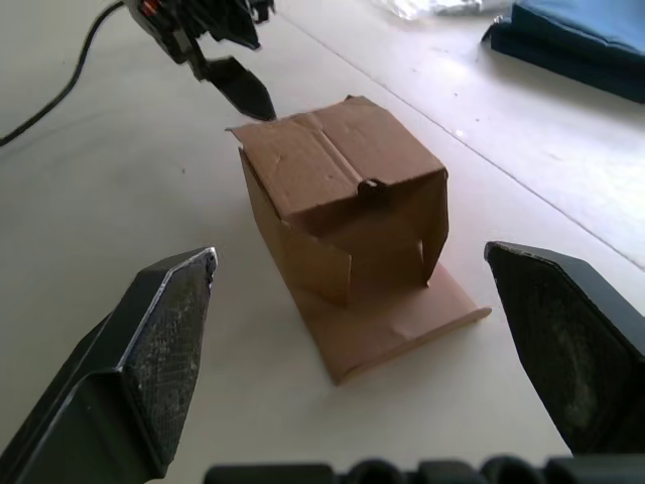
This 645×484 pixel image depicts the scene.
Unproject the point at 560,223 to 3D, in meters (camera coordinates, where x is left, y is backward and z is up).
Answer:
(-0.174, -0.289, 0.013)

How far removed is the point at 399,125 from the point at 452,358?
145 millimetres

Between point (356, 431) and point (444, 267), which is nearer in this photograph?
point (356, 431)

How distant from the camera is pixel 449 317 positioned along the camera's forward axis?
23.6 cm

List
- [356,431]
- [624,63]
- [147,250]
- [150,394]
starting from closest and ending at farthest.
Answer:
1. [150,394]
2. [356,431]
3. [147,250]
4. [624,63]

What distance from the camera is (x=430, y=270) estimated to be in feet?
0.805

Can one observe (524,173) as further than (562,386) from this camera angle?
Yes

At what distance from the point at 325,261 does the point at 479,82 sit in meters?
0.331

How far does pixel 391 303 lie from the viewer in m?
0.242

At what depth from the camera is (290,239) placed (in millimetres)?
203

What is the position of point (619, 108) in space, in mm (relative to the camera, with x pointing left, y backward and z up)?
(-301, -399, 135)

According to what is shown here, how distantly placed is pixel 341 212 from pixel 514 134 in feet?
0.796

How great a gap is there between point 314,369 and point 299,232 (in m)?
0.077

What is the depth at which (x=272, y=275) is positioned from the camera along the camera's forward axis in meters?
0.253

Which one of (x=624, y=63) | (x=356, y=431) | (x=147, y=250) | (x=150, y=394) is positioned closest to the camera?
(x=150, y=394)

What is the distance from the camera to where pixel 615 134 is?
0.366 meters

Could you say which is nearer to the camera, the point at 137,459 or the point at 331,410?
the point at 137,459

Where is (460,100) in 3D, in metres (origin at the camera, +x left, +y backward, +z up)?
(-0.138, -0.401, 0.143)

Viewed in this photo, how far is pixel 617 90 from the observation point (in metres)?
0.413

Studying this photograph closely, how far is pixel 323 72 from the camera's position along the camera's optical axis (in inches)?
16.75

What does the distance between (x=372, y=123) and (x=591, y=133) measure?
25.0 centimetres

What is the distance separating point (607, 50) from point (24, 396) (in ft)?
1.833

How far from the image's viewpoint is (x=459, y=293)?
0.247m
